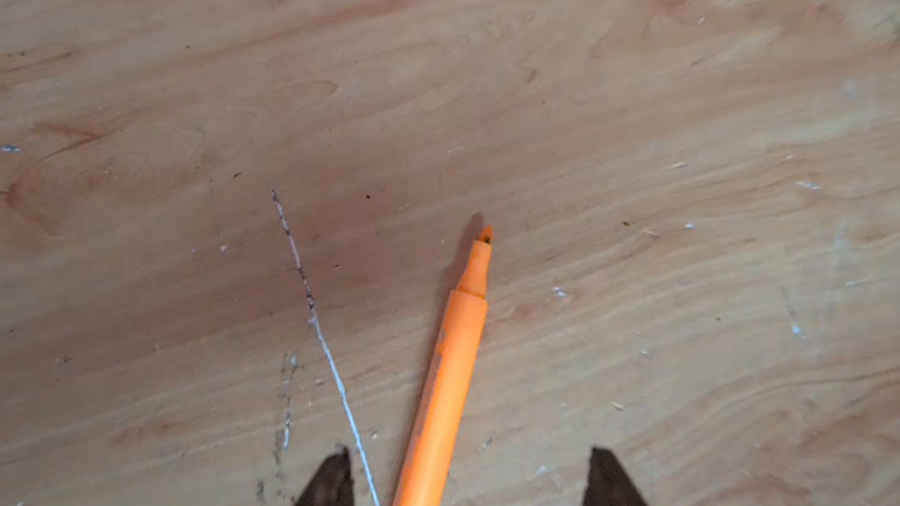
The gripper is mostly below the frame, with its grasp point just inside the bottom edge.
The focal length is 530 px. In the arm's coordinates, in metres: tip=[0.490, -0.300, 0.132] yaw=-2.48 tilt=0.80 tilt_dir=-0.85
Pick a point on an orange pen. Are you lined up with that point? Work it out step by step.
Orange pen: at (434, 434)
Where the gripper would land, going straight down: (469, 425)
Offset right in the picture ≈ -0.013 m
Offset up in the picture ≈ -0.002 m
Picture right, in the arm's axes = (cos(yaw), sin(yaw)) = (cos(-2.48), sin(-2.48)) = (-0.789, -0.614)
Picture up, in the arm's axes = (-sin(yaw), cos(yaw)) = (0.614, -0.789)
Move = offset right · picture right + offset up · picture up = -0.013 · (-0.789, -0.614) + (-0.002) · (0.614, -0.789) = (0.009, 0.010) m
Goal = tip + move = (0.490, -0.300) + (0.009, 0.010) = (0.499, -0.290) m
Distance to move = √(0.009² + 0.010²) = 0.013 m
Lined up (within 0.02 m)? 0.013 < 0.02, so yes
